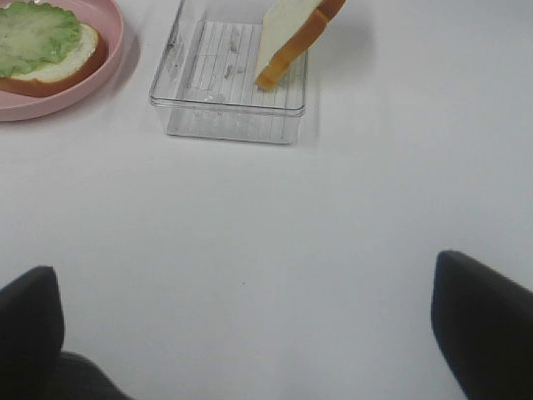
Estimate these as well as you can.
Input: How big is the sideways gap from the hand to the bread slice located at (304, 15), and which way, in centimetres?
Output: right by 6.3
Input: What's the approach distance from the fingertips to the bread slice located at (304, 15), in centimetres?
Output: 33.6
